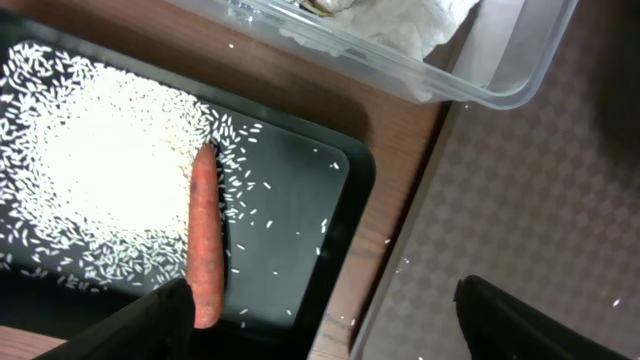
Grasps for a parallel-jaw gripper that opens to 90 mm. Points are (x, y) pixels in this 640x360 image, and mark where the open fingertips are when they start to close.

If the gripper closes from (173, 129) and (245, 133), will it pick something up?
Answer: No

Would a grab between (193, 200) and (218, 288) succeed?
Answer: No

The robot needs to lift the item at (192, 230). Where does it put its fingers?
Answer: [[176, 231], [238, 230]]

